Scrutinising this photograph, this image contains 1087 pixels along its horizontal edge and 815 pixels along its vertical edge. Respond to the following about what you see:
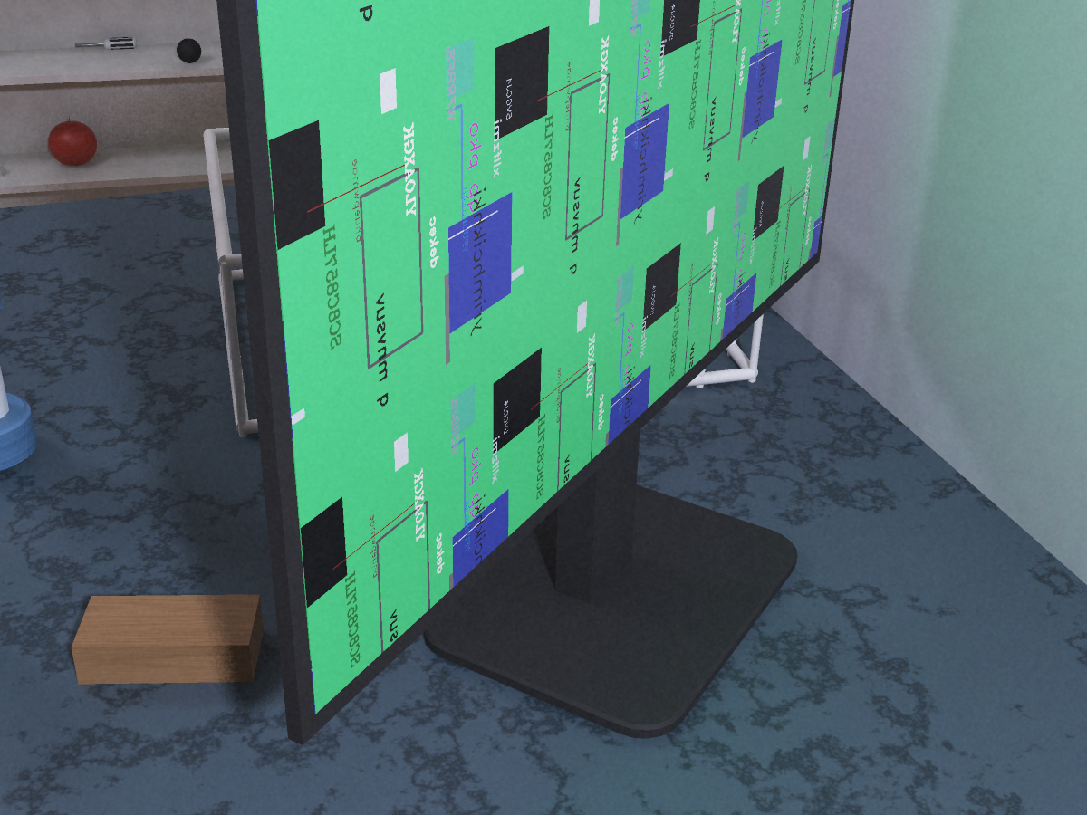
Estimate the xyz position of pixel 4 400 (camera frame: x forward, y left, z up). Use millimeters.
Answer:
(969, 385, 5)

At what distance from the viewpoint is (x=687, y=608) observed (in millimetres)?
836

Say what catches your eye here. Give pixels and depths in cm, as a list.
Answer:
- monitor (514, 324): 63.1 cm

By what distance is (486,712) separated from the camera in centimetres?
76.7

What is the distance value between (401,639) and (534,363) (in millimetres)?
147

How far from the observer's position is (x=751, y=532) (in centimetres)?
90.9

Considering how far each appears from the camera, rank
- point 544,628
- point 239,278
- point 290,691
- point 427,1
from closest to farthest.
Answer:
point 427,1 < point 290,691 < point 544,628 < point 239,278

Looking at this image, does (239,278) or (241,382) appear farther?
(239,278)

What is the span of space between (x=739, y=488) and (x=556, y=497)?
0.918 feet

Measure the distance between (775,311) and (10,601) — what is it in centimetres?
69.6

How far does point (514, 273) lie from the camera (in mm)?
617

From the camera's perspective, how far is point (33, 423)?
102.9 centimetres

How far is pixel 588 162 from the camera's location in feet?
2.133

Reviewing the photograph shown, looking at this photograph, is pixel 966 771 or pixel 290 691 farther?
pixel 966 771

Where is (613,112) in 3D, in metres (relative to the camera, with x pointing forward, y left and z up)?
(0.659, -0.034, 0.143)

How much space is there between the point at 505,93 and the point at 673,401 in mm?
542

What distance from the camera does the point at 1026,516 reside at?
36.64 inches

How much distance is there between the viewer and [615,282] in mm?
715
